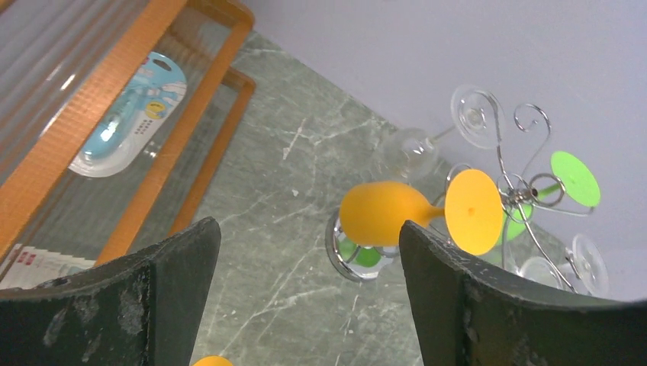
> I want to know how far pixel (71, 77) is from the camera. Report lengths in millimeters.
223
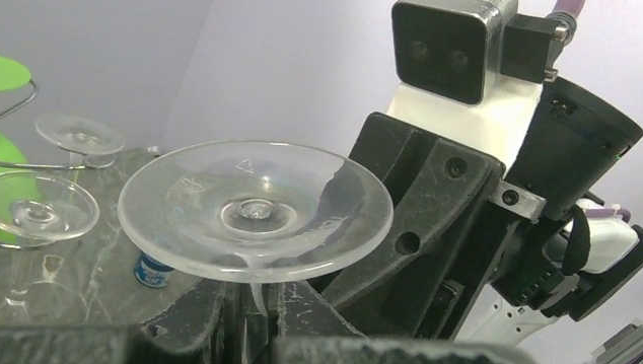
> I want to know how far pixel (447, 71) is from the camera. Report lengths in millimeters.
179
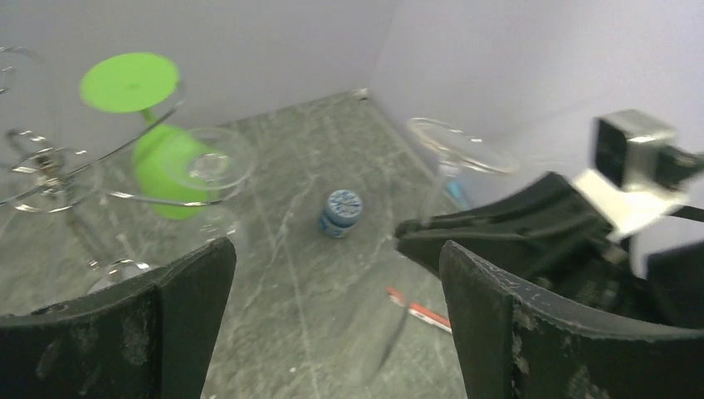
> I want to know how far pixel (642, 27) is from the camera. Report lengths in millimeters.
492
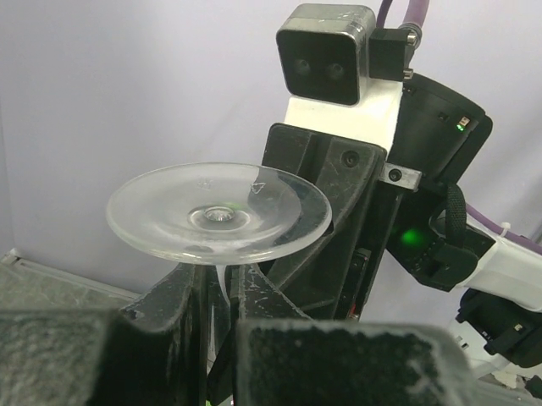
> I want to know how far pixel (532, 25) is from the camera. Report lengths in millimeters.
516
